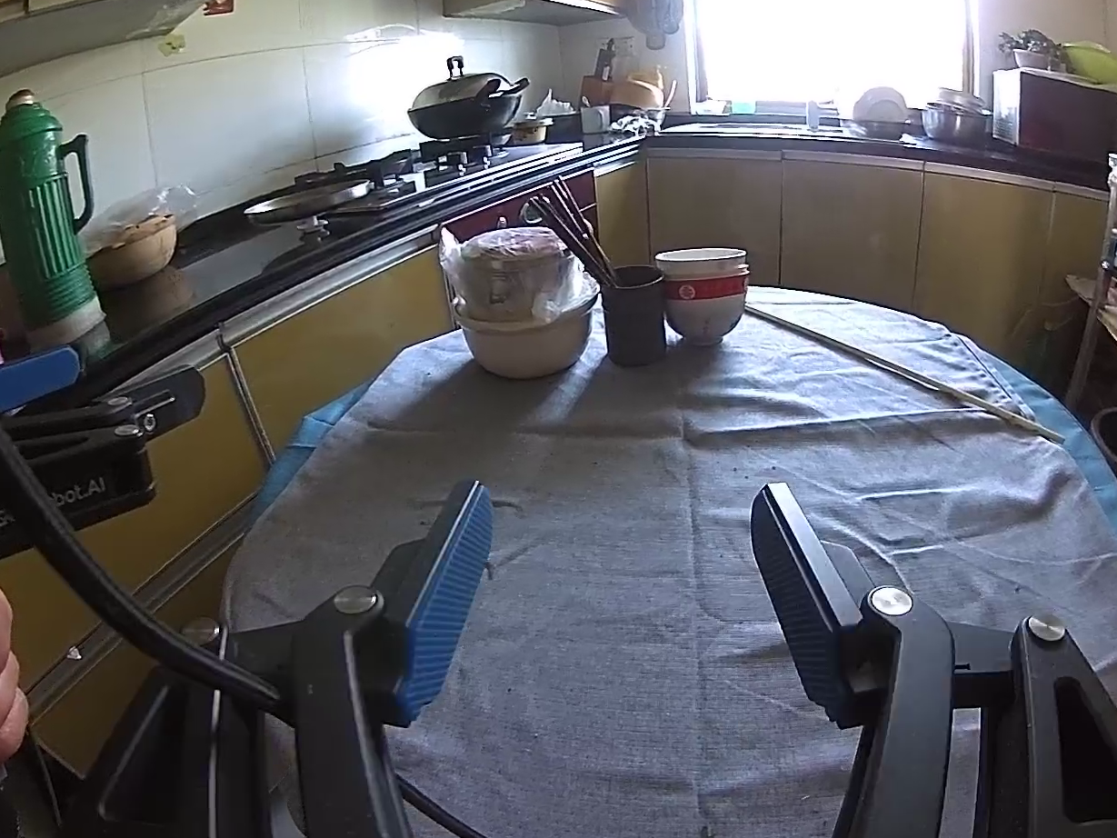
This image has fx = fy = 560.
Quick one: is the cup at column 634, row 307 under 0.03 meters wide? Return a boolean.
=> False
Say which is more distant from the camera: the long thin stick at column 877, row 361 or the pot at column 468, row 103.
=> pot
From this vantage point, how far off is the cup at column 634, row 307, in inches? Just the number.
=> 25.6
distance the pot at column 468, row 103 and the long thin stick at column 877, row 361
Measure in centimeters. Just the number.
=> 106.0
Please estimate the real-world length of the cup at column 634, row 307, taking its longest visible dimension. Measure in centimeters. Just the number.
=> 12.3
